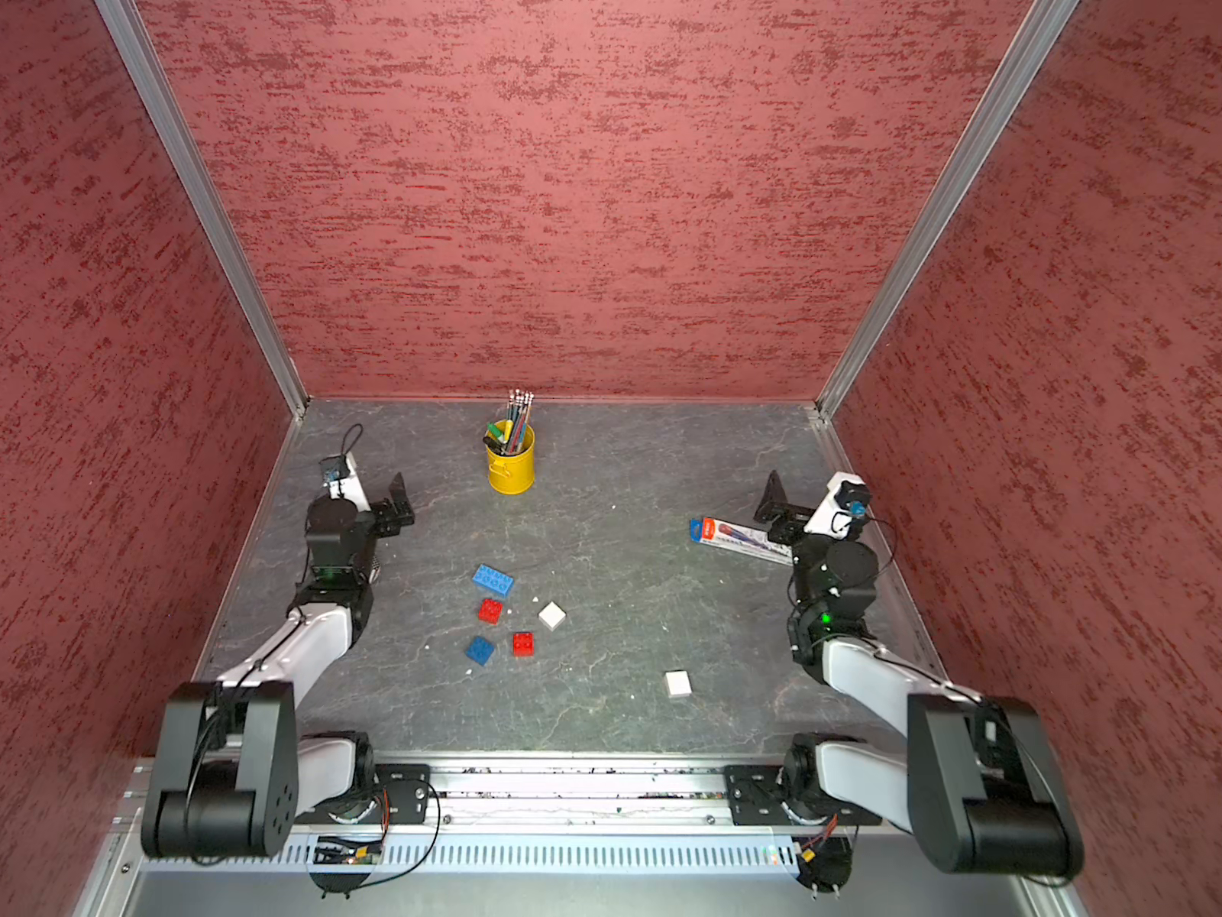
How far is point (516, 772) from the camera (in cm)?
78.8
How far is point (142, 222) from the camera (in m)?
0.780
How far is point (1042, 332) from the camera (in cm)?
74.4
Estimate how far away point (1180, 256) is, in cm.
58.7
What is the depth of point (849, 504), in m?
0.692
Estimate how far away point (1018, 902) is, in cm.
70.2
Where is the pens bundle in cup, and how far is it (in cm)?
(506, 438), 101.8 cm
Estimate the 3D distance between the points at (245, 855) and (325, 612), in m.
0.235
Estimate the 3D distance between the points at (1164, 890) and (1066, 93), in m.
0.944
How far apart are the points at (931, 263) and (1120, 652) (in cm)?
64.4
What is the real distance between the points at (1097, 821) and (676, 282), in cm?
94.1
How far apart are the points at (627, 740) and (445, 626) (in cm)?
33.2
